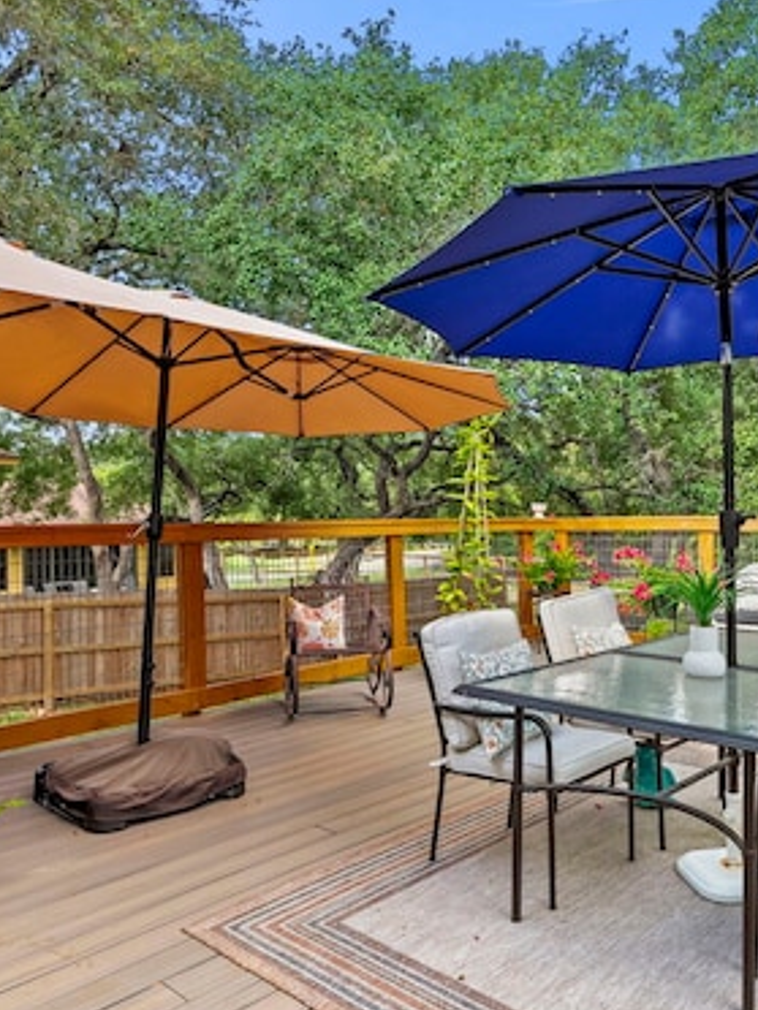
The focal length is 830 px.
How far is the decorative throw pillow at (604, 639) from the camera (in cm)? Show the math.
Edge pixels: (573, 645), (627, 632)
Actual size ≈ 23.6 cm
Size in the image = √((627 − 573)² + (645 − 632)²) = 56 px
Distance from the camera = focal length × actual size ÷ size in the image = 830 × 23.6 ÷ 56 = 349.8 cm
